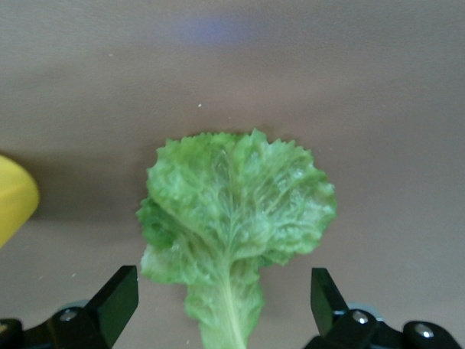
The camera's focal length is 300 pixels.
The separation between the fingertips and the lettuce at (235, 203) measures 3.9 cm.
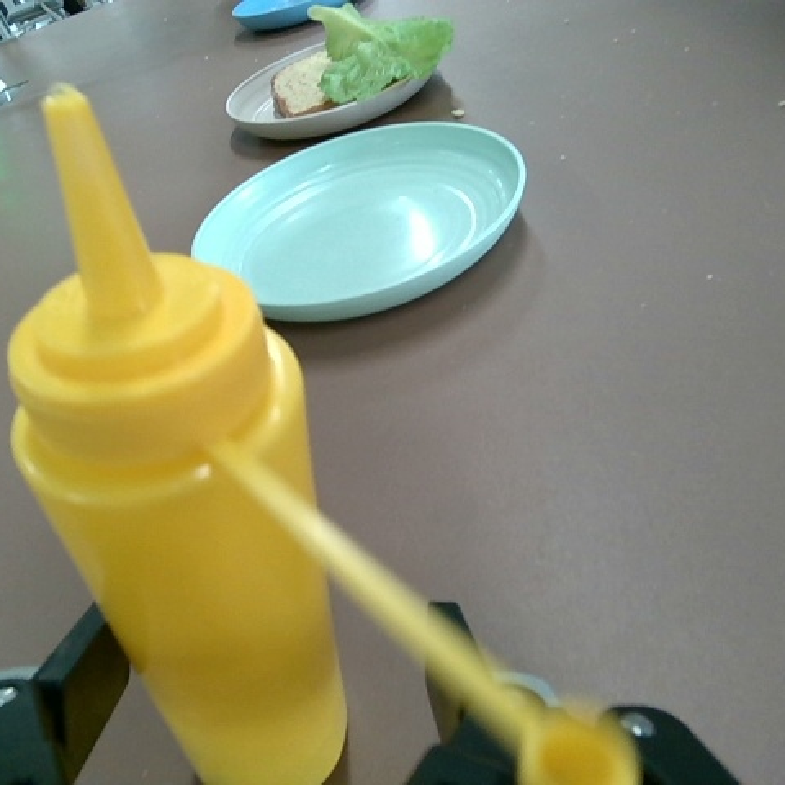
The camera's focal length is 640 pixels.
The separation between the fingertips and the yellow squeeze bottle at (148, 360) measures 10.3 cm.
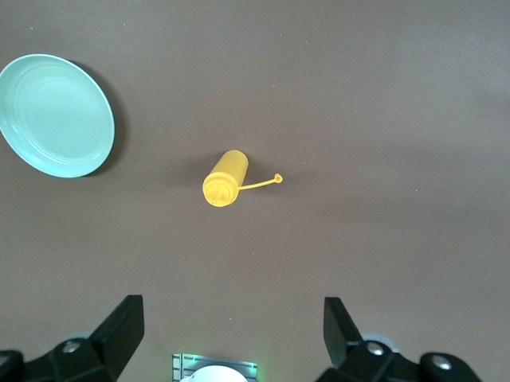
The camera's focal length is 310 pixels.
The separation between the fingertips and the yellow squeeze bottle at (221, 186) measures 24.1 cm.
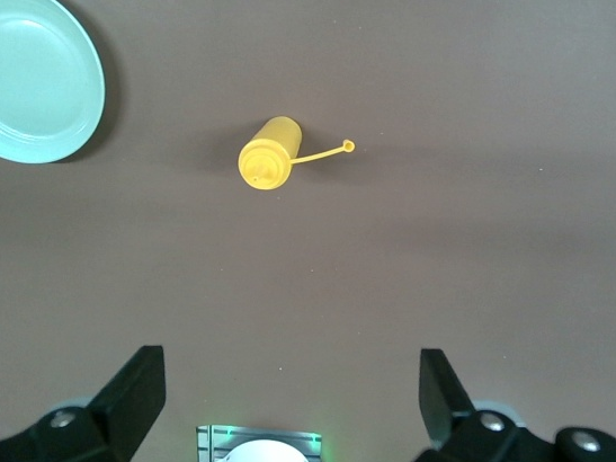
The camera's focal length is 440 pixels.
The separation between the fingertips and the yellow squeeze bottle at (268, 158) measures 24.1 cm.
